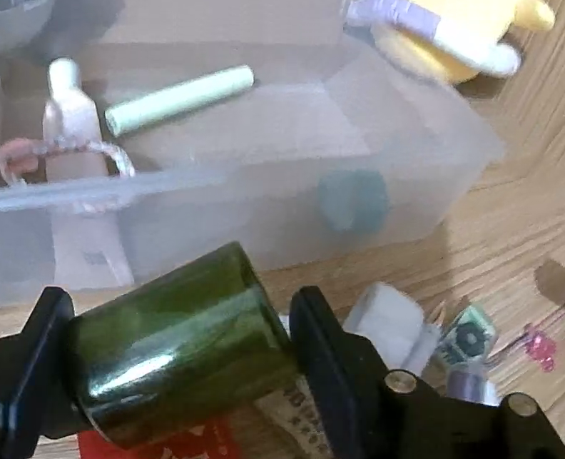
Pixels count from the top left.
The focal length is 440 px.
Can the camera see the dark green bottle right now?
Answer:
yep
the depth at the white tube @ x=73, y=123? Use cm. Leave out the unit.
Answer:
20.6
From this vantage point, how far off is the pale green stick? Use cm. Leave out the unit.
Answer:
24.7
